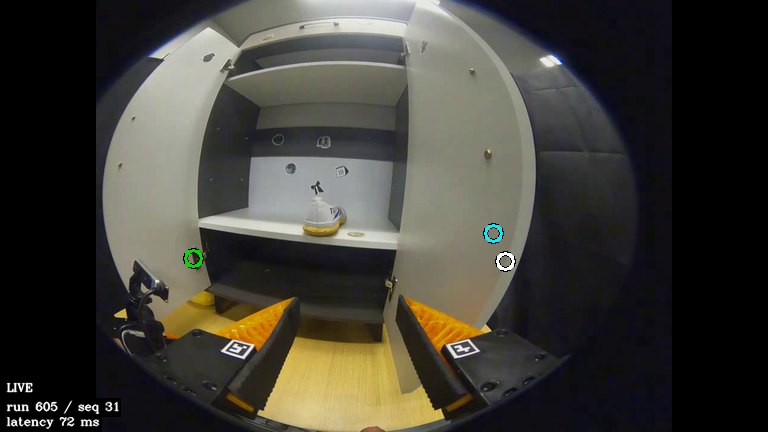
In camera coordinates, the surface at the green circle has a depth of 267 mm.
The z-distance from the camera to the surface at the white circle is 105 mm.
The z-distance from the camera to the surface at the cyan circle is 122 mm.
